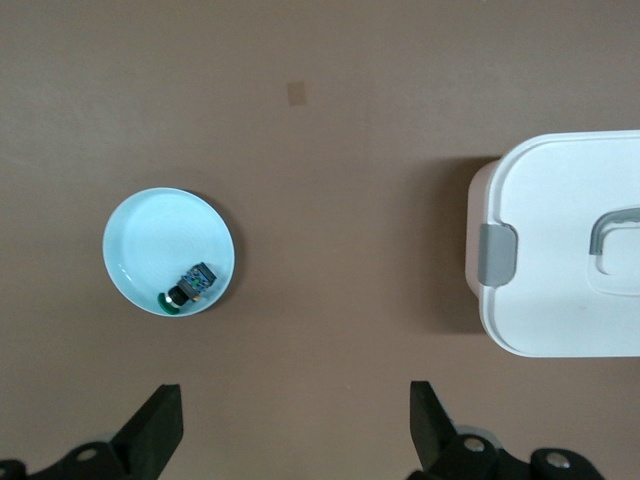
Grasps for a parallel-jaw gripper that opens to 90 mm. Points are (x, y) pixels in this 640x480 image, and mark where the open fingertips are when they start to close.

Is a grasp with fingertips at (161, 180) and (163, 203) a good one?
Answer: Yes

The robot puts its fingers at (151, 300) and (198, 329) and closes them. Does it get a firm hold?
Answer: No

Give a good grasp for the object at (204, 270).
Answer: [[180, 267], [207, 312]]

